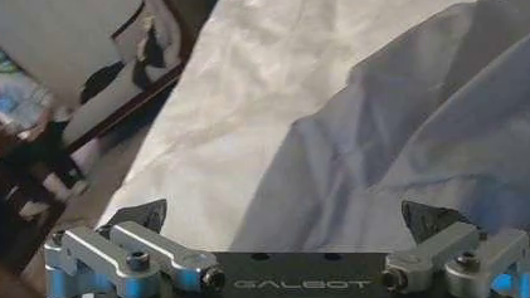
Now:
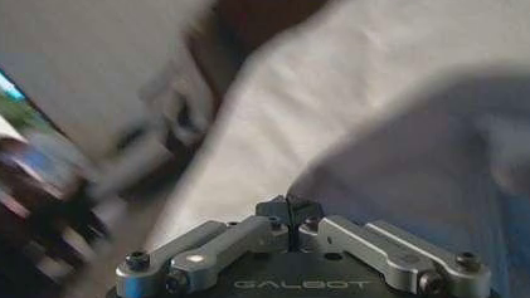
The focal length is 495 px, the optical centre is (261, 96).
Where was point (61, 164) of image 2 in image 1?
[28, 105]
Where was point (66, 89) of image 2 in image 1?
[29, 30]
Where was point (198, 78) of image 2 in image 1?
[166, 14]
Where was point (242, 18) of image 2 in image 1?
out of view
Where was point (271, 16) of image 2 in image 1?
out of view
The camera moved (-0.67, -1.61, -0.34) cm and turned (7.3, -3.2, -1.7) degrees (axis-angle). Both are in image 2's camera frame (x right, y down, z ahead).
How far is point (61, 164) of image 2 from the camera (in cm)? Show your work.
Match in image 1: (28, 105)
Lens distortion: small
Corrected for the turn = (28, 105) rotated by (-7.3, 3.2, 1.7) degrees = (58, 161)
Parallax in x = 58 - 61 = -3 px, too small to triangulate
Depth ≈ 371.1 cm
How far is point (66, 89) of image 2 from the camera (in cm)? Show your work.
Match in image 1: (29, 30)
Lens distortion: small
Corrected for the turn = (29, 30) rotated by (-7.3, 3.2, 1.7) degrees = (65, 88)
Parallax in x = 65 - 66 = -1 px, too small to triangulate
Depth ≈ 428.5 cm
